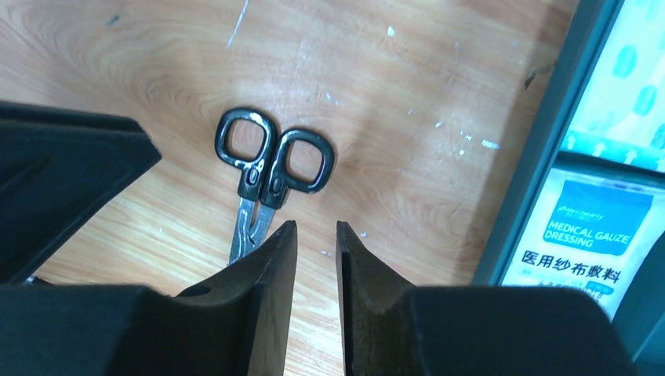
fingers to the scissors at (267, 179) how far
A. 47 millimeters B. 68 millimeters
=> A
